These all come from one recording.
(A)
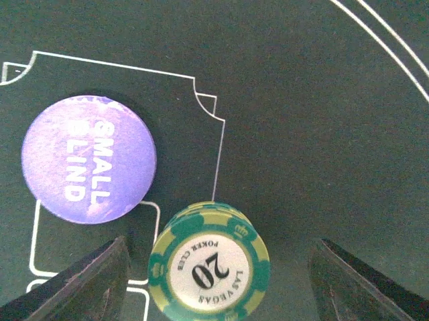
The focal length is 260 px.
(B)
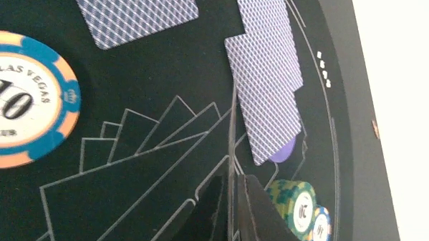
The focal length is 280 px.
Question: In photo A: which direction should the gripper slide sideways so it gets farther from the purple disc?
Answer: right

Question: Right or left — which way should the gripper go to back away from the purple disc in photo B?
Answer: left

